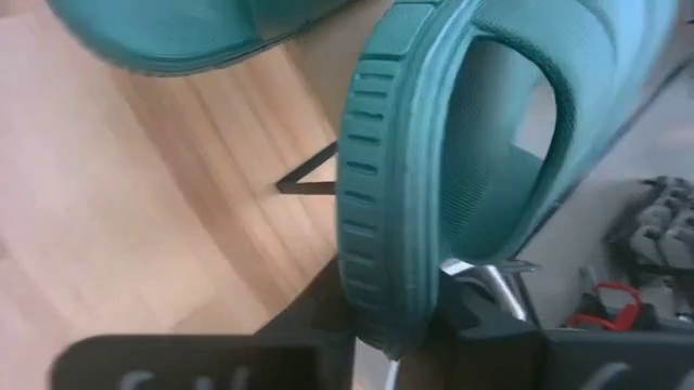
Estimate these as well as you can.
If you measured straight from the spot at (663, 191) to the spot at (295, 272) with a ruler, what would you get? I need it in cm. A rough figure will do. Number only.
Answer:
320
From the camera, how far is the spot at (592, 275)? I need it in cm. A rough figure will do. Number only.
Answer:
228
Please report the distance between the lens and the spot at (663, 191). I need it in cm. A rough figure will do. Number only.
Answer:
251
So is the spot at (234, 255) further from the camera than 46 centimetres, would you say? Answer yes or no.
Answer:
No
